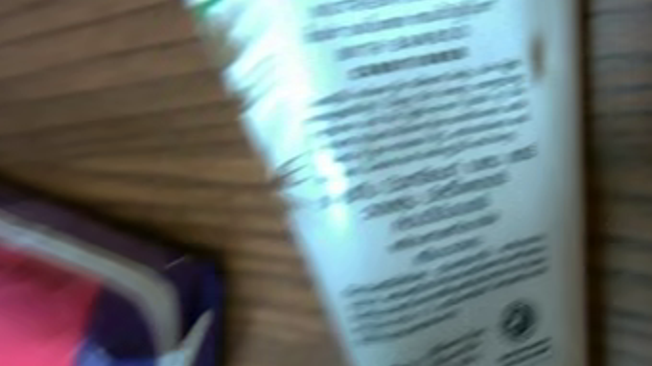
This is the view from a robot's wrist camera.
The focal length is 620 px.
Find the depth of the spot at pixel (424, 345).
Estimated at 0.103 m.

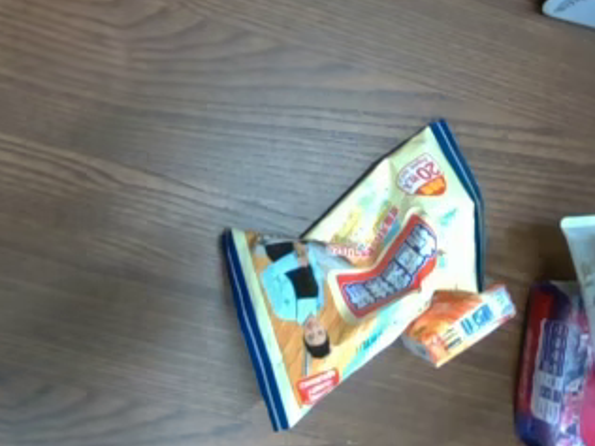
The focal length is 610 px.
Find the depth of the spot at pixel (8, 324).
Estimated at 0.423 m.

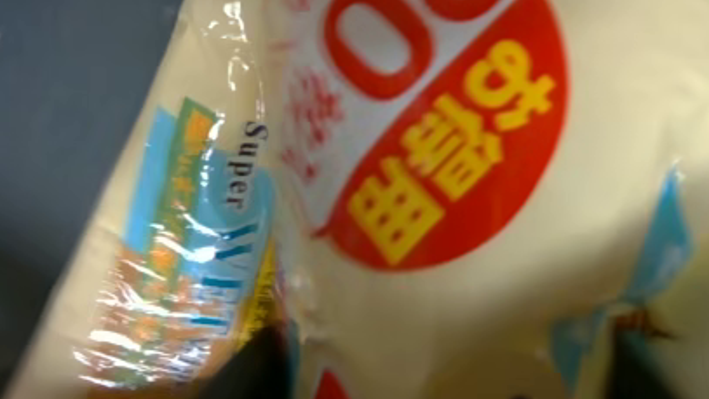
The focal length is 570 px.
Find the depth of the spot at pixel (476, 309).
Estimated at 0.067 m.

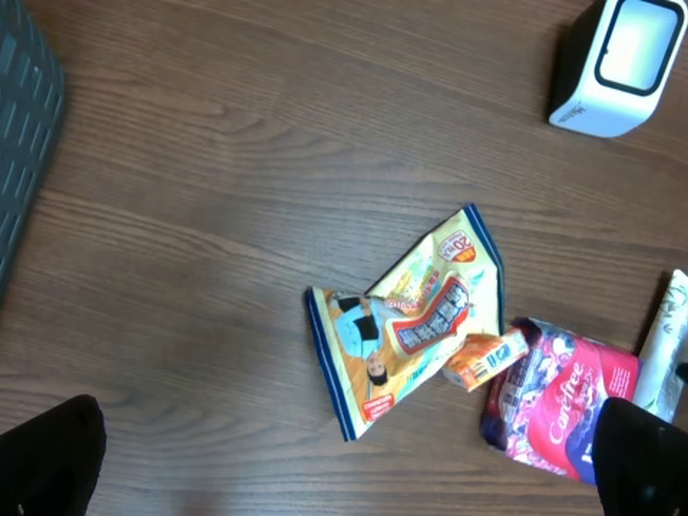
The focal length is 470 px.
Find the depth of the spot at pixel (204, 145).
Estimated at 0.443 m.

